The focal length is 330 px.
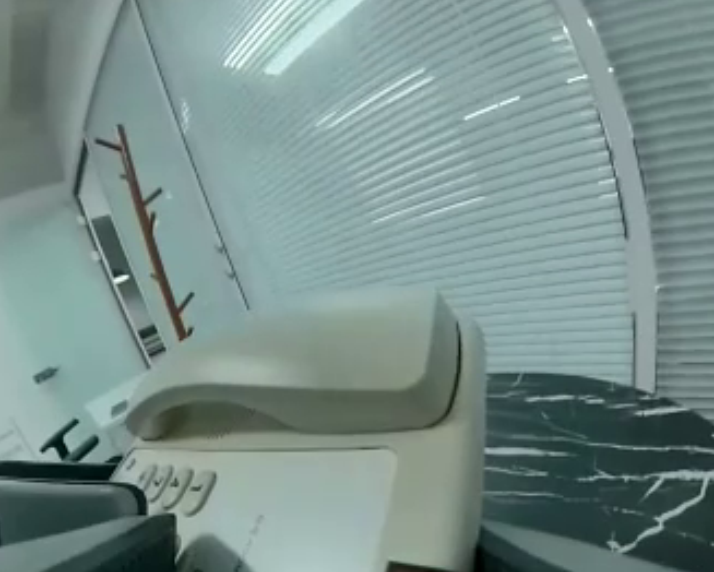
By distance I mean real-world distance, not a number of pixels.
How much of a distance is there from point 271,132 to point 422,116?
0.419m

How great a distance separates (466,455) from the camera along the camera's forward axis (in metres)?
0.061

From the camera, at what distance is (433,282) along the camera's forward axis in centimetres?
71.9

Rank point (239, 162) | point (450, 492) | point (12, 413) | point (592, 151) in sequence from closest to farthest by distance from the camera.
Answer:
point (450, 492) → point (592, 151) → point (239, 162) → point (12, 413)

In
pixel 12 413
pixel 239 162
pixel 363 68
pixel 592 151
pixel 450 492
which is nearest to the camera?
pixel 450 492

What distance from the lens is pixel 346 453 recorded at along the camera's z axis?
6.8cm

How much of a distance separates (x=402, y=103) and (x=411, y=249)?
0.298 metres

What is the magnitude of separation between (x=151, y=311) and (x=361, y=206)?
67.10 inches

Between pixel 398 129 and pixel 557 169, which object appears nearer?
pixel 557 169

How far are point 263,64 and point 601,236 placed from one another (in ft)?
2.818

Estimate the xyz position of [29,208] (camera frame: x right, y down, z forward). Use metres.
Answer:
(-2.698, -0.834, 2.055)

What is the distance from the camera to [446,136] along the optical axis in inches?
24.54

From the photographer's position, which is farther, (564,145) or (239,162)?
(239,162)

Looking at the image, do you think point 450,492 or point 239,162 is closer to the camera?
point 450,492

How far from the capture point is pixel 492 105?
561 millimetres

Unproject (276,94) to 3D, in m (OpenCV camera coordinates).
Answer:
(-0.193, -0.500, 0.813)

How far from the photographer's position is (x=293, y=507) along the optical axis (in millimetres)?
62

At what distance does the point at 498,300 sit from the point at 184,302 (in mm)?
977

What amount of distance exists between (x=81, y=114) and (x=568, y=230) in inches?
98.34

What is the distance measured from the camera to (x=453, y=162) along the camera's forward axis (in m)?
0.631

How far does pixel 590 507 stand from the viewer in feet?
0.878

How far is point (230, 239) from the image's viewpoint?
108.8 centimetres

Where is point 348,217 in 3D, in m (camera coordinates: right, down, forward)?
(-0.019, -0.164, 0.799)
